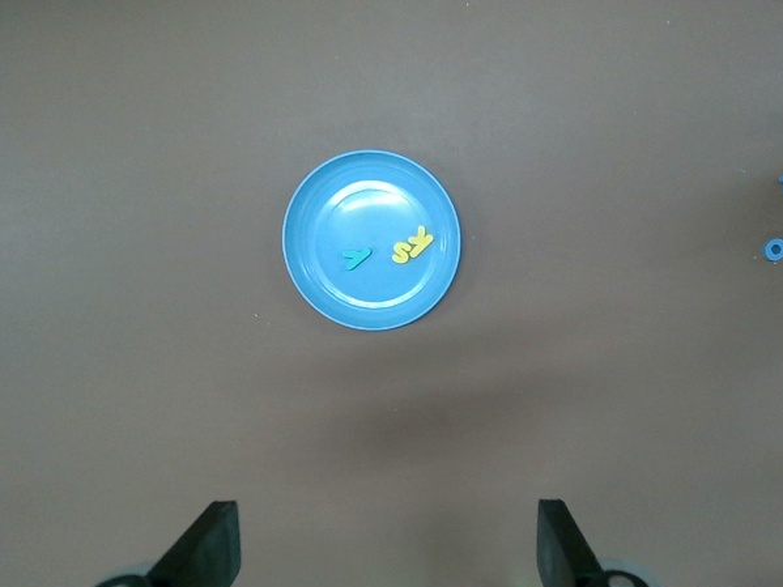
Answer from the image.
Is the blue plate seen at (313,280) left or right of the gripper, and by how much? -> 4.5 in to the left.
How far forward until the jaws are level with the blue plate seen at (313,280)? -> Around 16.6 in.
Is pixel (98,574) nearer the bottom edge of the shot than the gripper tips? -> Yes.
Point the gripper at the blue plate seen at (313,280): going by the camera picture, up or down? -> Up.
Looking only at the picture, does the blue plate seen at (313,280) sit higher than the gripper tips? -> Yes.
